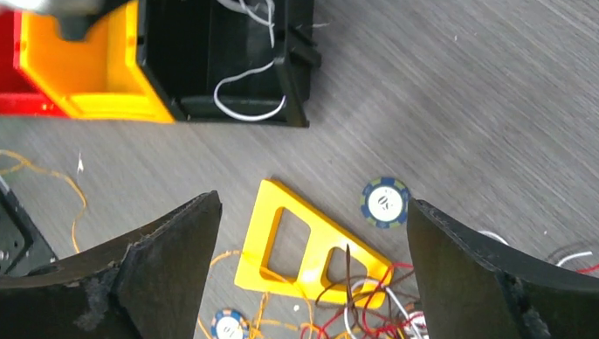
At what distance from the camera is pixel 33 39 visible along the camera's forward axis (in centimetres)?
32.3

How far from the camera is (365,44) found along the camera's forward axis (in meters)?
0.296

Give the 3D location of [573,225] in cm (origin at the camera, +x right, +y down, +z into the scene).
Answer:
(18.8, 3.9, 24.9)

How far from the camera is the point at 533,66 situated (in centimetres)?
25.3

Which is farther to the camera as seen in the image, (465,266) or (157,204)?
(157,204)

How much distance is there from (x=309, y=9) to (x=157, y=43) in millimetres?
119

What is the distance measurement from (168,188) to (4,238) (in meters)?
0.234

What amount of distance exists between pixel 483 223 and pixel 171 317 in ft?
0.775

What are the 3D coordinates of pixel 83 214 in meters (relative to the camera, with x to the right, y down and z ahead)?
(-0.233, 0.048, 0.419)

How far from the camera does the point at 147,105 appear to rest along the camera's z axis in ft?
1.062

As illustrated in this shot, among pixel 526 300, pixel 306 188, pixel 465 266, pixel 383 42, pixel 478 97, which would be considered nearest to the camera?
pixel 526 300

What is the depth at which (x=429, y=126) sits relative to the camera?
281 millimetres

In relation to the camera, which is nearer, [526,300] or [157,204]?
[526,300]

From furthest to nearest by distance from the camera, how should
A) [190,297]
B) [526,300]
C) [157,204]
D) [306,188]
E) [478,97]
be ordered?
[157,204], [306,188], [478,97], [190,297], [526,300]

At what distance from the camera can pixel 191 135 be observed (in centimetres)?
36.2

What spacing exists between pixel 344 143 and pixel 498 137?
115 mm

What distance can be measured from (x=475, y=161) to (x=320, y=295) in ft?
0.521

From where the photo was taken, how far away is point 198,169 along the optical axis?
361 mm

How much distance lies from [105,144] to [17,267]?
0.634 feet

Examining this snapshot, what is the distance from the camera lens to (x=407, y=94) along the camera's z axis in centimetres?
28.6

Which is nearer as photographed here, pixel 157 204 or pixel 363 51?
pixel 363 51

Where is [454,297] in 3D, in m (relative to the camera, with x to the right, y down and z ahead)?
(0.040, 0.033, 0.097)

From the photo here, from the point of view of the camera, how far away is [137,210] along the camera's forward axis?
39.1cm
